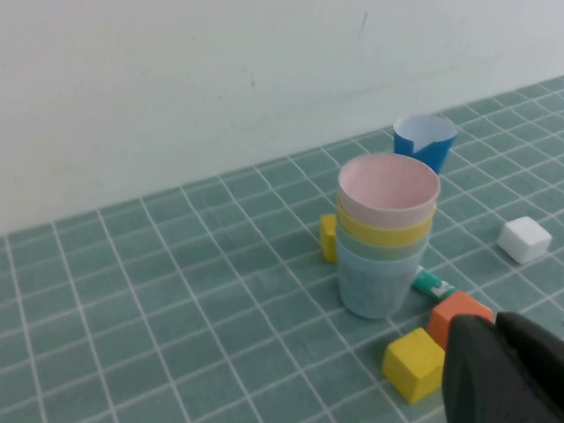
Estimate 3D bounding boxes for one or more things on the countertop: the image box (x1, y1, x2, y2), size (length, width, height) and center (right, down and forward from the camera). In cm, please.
1. light blue cup: [336, 240, 427, 319]; [6.8, 2.1, 8.2]; [7.8, 6.8, 45.5] cm

